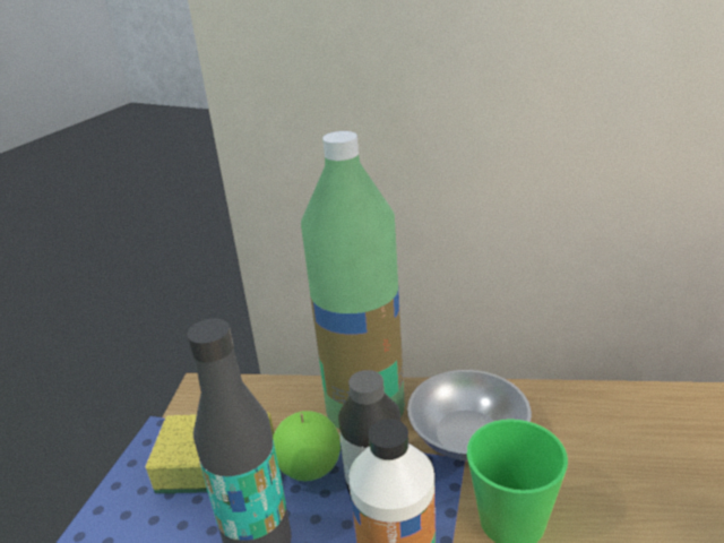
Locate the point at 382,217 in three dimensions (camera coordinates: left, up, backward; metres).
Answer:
(-0.019, 0.048, -0.578)

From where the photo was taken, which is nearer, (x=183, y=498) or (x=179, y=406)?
(x=183, y=498)

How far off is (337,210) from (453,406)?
0.880 ft

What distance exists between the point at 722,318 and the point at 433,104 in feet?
1.81

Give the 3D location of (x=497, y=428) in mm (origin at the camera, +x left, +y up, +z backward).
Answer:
(-119, -138, -569)

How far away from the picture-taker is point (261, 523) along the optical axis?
52.8 centimetres

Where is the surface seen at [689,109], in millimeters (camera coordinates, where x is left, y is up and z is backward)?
(-421, 209, -830)

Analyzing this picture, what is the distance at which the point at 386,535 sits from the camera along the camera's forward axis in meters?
0.49

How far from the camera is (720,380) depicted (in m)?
1.04

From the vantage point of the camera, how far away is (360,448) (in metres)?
0.56

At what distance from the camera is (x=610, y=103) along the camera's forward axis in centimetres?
83.8

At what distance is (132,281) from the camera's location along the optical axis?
246.2 cm

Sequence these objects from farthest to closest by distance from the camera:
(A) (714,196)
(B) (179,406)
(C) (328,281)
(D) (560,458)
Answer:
(A) (714,196) > (B) (179,406) > (C) (328,281) > (D) (560,458)

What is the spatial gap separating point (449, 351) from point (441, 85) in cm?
43.9

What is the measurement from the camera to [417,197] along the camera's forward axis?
36.88 inches

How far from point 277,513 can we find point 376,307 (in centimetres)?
19.9

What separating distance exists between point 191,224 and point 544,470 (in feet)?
8.21

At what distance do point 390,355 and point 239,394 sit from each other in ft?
0.67

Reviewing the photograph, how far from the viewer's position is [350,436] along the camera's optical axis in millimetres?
564

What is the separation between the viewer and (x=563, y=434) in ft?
2.17

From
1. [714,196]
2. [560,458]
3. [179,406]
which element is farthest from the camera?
[714,196]

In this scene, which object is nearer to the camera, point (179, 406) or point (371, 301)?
point (371, 301)
